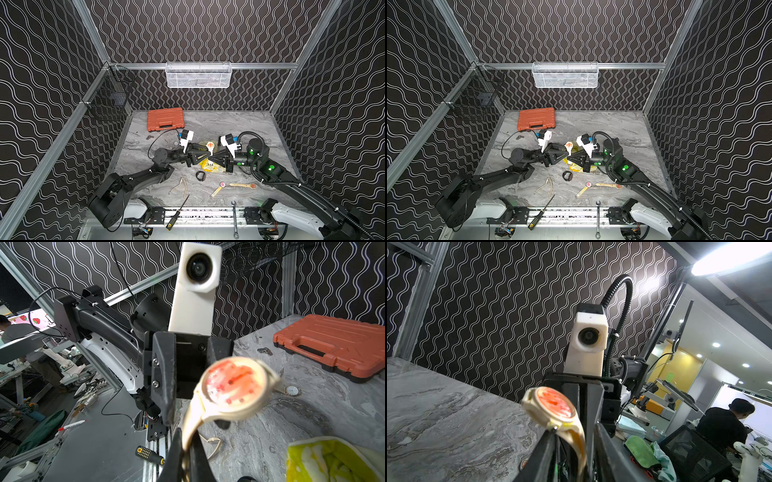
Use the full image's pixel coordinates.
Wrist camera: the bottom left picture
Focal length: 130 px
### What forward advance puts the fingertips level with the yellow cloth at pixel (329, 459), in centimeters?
9.3

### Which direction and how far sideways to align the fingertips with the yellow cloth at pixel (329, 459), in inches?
right: 10.9

